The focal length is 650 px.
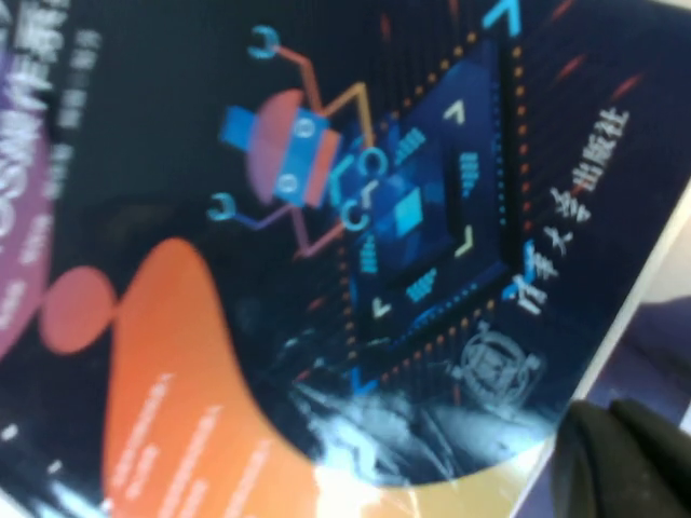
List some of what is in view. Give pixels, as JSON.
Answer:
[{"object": "cover", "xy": [271, 216]}]

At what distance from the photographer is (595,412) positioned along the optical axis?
0.098 meters

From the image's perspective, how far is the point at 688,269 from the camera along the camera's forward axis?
0.155 meters

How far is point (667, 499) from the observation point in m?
0.080

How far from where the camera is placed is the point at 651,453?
89mm

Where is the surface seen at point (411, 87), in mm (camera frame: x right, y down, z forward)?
(17, -44, 151)

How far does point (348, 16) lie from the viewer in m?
0.149

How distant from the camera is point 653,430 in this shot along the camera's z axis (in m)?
0.091

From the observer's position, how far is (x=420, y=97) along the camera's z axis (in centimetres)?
15.1

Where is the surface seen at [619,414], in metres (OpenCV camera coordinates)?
(0.042, 0.021, 0.098)

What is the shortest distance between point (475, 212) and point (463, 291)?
20 millimetres

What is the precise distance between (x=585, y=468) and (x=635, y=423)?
11 millimetres

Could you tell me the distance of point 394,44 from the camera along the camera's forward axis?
0.491ft
